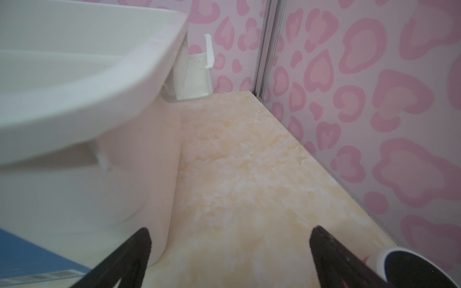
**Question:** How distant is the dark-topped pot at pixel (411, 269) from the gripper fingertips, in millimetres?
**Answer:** My estimate: 146 millimetres.

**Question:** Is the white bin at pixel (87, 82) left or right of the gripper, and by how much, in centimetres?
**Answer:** 4.2 centimetres left, roughly.

